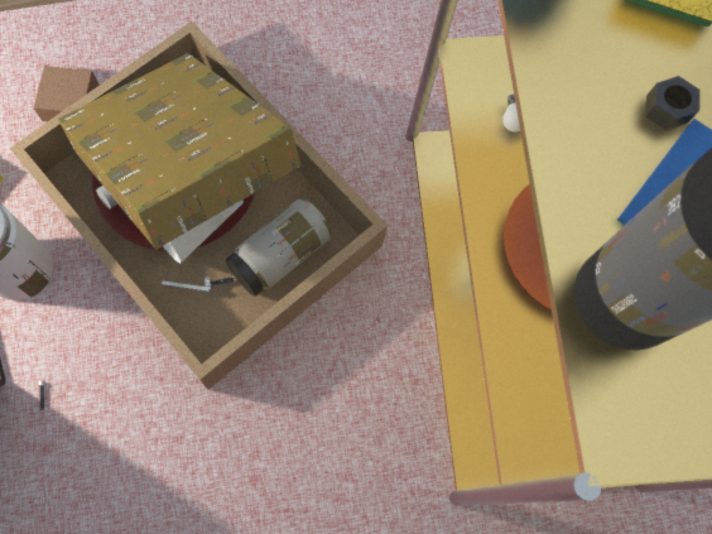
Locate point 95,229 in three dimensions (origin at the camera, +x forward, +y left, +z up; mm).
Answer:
(950, 354, 52)

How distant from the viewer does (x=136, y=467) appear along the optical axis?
2.806 feet

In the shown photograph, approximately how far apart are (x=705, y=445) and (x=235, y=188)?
52.9cm

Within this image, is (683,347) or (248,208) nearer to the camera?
(683,347)

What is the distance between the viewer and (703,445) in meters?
0.482

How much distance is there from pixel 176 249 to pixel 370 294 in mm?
262

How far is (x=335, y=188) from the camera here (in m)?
0.926

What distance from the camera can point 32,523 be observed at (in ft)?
2.709

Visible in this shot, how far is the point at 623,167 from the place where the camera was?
1.793 feet

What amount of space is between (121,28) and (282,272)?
0.473m

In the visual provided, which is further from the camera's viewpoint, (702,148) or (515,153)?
(515,153)

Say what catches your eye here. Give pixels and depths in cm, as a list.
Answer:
- box (179, 147): 81.7 cm
- jar (279, 246): 88.9 cm
- nut (677, 94): 56.1 cm

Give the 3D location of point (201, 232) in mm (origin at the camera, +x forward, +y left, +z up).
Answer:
(875, 192, 42)

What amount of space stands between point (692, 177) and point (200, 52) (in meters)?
0.786

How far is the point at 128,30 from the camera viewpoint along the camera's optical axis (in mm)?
1059

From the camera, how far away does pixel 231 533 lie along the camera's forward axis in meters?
0.838

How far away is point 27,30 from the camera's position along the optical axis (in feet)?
3.442

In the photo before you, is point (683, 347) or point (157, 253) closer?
point (683, 347)
